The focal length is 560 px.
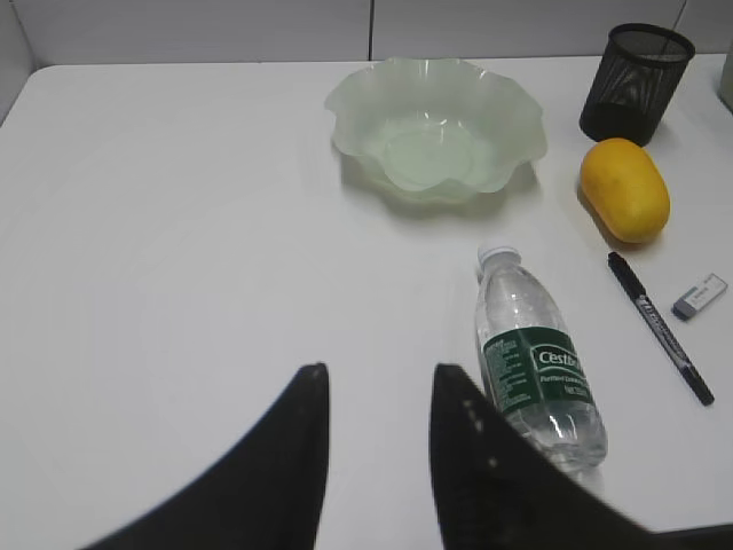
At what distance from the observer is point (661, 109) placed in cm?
57.9

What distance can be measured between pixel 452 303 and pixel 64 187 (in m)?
0.366

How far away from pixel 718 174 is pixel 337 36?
448 mm

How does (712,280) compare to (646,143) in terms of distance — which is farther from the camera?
(646,143)

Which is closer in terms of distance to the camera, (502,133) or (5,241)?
(5,241)

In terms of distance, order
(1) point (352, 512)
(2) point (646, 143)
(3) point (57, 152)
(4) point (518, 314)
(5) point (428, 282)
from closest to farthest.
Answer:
(1) point (352, 512)
(4) point (518, 314)
(5) point (428, 282)
(3) point (57, 152)
(2) point (646, 143)

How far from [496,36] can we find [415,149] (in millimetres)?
241

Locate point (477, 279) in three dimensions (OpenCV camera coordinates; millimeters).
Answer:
(92, 20, 468)

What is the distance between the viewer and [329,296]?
0.448 m

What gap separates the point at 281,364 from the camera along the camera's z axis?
40.3cm

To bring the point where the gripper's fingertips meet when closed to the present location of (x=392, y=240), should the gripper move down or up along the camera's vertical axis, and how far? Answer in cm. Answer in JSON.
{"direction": "up", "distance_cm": 4.8}

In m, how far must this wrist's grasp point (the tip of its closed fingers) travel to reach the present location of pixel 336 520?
0.246

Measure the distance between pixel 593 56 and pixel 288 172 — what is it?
45.7cm

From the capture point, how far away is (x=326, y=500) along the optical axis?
0.340 m

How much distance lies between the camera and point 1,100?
58.4 centimetres

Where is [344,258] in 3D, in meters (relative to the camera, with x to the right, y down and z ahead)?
(-0.019, 0.003, 0.477)

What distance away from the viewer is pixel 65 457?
350mm

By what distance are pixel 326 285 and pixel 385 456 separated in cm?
14.7

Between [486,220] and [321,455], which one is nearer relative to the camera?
[321,455]

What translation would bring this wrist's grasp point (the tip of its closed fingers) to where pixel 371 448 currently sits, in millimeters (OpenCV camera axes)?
(1, 89, 243)

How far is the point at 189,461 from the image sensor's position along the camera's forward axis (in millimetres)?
352

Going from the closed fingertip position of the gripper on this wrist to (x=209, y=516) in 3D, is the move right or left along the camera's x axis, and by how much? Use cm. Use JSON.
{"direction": "left", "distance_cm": 2.1}

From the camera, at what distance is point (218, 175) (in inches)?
21.33

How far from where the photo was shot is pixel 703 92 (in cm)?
69.4

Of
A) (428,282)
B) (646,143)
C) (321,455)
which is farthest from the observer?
(646,143)

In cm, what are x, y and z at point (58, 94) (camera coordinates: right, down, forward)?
(-33.7, -17.6, 62.2)

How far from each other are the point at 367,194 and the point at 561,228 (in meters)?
0.182
